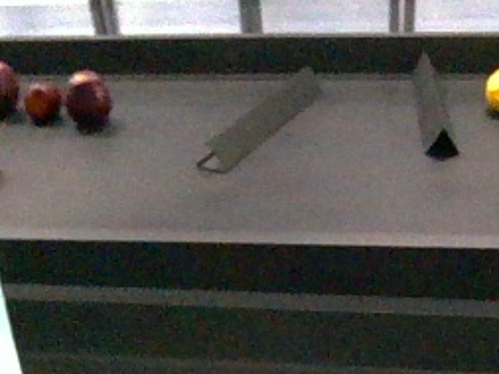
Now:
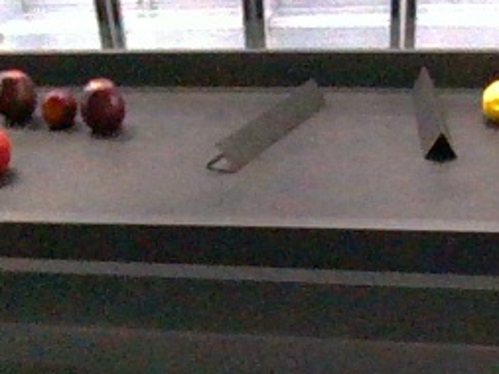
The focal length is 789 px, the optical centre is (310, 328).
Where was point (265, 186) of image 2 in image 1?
[259, 188]
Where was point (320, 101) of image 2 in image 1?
[316, 90]
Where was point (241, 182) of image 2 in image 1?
[233, 183]
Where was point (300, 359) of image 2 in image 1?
out of view
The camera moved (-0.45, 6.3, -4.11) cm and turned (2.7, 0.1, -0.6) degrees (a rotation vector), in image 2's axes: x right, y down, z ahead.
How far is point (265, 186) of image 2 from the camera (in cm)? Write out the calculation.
Match in image 1: (259, 188)
Lens distortion: small
Corrected for the turn = (259, 188) rotated by (-2.7, -0.1, 0.6) degrees = (259, 226)
Disparity in y = 226 - 186 = 40 px
Pixels from centre = 226 - 328 = -102 px
Depth = (focal length * move down - pixels from centre * move ahead) / disparity = (789 * 6.3 - (-102) * (-4.11)) / 40 = (4970.7 - 419.22) / 40 = 4551.48 / 40 = 113.8 cm
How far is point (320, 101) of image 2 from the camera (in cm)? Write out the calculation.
Match in image 1: (316, 90)
Lens distortion: small
Corrected for the turn = (316, 90) rotated by (-2.7, -0.1, 0.6) degrees = (317, 130)
Disparity in y = 130 - 101 = 29 px
Pixels from centre = 130 - 328 = -198 px
Depth = (focal length * move down - pixels from centre * move ahead) / disparity = (789 * 6.3 - (-198) * (-4.11)) / 29 = (4970.7 - 813.78) / 29 = 4156.92 / 29 = 143.3 cm
